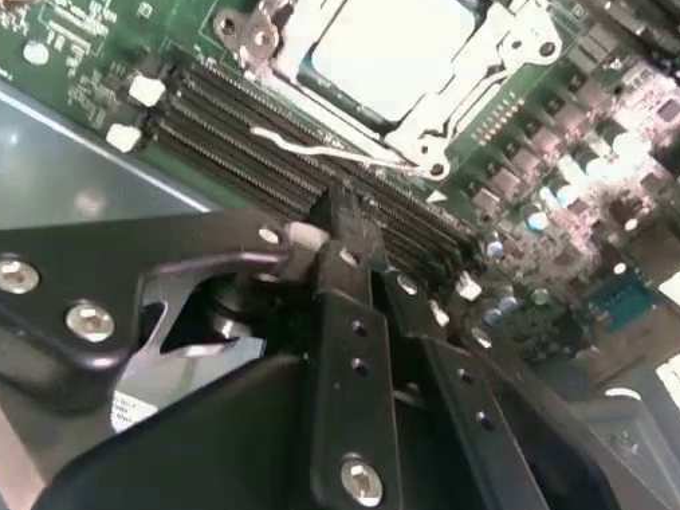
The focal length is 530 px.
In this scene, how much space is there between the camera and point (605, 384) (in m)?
0.238

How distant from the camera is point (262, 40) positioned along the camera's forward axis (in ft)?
0.577

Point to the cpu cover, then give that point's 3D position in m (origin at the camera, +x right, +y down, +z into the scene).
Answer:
(484, 78), at (0.050, -0.061, 0.185)

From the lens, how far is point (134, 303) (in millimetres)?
74

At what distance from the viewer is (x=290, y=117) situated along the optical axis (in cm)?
19.7

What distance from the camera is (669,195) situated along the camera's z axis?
0.220 metres

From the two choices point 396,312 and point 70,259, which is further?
point 396,312

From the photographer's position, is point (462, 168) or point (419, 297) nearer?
point (419, 297)

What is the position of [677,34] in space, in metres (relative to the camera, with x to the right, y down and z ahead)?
(0.110, -0.072, 0.178)

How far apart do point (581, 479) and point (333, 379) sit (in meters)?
0.048

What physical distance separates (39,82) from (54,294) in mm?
154

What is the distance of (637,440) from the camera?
0.202 metres

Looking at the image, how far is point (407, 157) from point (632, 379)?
0.134 meters

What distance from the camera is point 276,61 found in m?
0.178

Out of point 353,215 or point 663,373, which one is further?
point 663,373

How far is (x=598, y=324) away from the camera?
0.827 feet

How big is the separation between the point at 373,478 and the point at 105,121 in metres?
0.179

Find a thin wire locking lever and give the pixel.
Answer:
[323,150]

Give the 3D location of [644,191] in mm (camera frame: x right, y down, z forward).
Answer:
(121, -26, 218)
